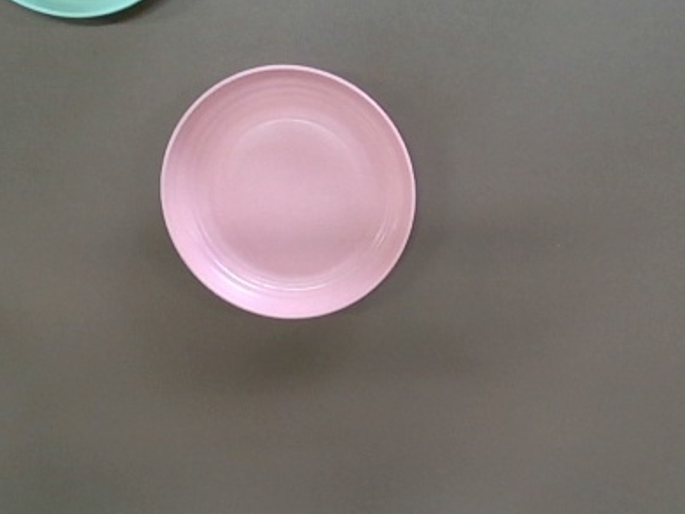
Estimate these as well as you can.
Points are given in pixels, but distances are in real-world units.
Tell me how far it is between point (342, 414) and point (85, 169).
Around 30.1 cm.
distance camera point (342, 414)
Around 60.7 cm.
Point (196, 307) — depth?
Around 58.8 cm.
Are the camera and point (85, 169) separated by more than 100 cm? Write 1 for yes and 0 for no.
0
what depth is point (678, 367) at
Around 58.3 cm.
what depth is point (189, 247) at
Around 55.4 cm.
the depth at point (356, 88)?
Around 51.4 cm.
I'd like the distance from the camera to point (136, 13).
Around 53.0 cm.
